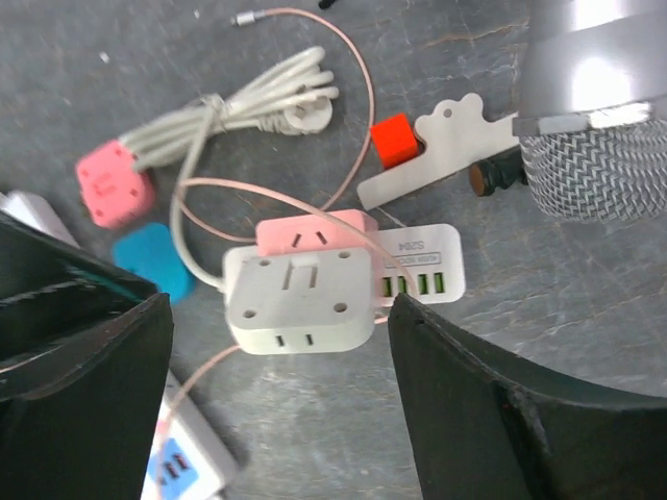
Reading the photo as a north-up map, which of the pink plug seen at (117,188) or the white plug seen at (301,304) would you reach first when walking in from its southern edge?
the white plug
In a 1x2 grid whose cells are indexed by increasing x, which cell contains the pink plug seen at (117,188), column 1 or column 0?
column 0
If a wiper moved leftward across the whole photo, which would it pass later, the blue plug seen at (145,254) or the white plug seen at (301,304)?
the blue plug
Moving sideways, through which edge could the pink plug seen at (117,188) leave the frame after the shorter trip: left or right?
left
If a laser pointer held at the white plug seen at (301,304) put its dot on the blue plug seen at (145,254), in which direction across the image was it shining, left or right?
left
If the camera were focused on the blue plug seen at (145,254), would switching to the white plug seen at (301,304) mean focusing nearer?
yes
